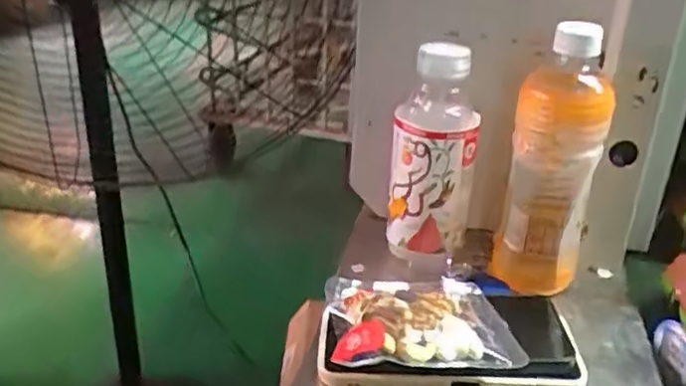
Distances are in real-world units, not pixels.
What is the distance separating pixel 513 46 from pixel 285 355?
3.326 ft

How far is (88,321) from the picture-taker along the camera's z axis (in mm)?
1996

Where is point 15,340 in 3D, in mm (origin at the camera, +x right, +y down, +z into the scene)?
(-1009, 455, 2042)

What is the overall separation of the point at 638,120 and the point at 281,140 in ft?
5.52

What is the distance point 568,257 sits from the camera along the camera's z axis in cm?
50.8

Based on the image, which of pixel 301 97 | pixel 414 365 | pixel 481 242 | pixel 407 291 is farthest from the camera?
pixel 301 97

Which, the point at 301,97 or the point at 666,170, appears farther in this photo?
the point at 301,97

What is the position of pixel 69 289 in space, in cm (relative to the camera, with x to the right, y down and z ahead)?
(-82.8, 29.3, 200.6)

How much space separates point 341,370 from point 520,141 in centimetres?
20.0

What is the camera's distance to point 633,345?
1.548 feet

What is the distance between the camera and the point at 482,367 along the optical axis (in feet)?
1.32

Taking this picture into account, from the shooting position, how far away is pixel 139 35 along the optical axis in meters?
0.80

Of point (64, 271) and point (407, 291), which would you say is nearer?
point (407, 291)

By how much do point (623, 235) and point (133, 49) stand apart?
60.0cm

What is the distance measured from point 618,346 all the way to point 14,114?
0.71 metres

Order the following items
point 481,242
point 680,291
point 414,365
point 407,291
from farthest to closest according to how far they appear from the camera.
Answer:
point 481,242, point 680,291, point 407,291, point 414,365

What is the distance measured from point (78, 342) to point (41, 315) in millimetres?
149

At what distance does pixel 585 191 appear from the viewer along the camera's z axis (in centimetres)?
49.2

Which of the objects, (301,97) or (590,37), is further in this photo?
(301,97)

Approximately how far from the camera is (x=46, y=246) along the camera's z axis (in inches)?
79.19

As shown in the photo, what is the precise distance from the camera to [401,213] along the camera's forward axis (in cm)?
53.7

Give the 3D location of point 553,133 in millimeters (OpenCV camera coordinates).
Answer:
(146, -41, 462)

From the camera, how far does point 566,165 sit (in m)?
0.47
